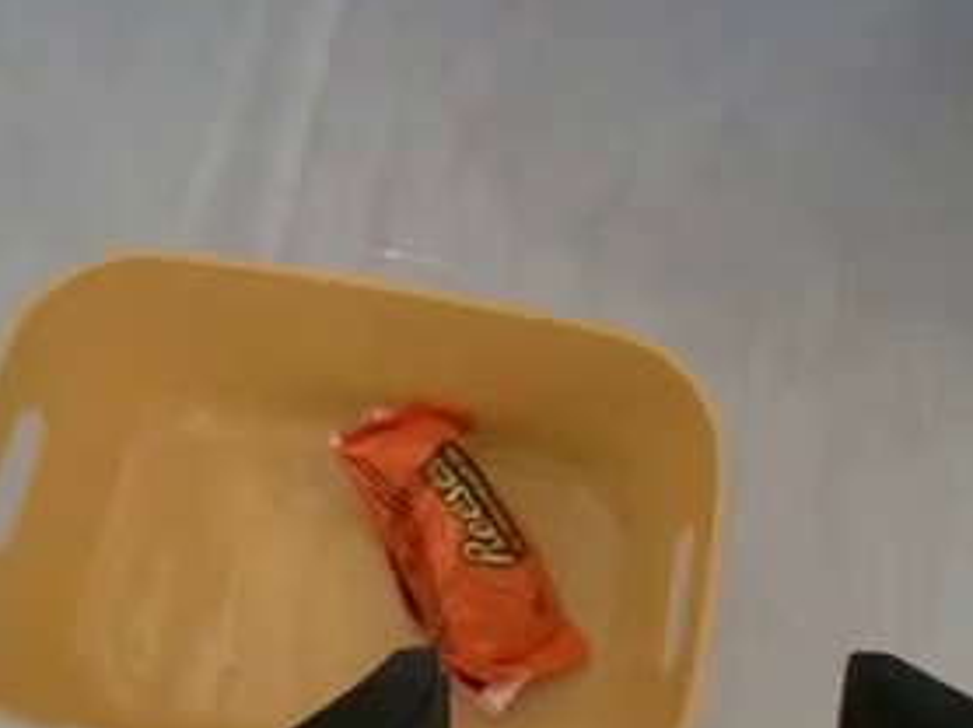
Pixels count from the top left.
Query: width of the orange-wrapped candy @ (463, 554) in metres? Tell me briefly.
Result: Best guess: 0.032 m.
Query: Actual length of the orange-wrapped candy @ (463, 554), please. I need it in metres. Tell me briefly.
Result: 0.072 m end to end.
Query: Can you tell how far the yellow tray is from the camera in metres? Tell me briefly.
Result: 0.276 m, roughly.
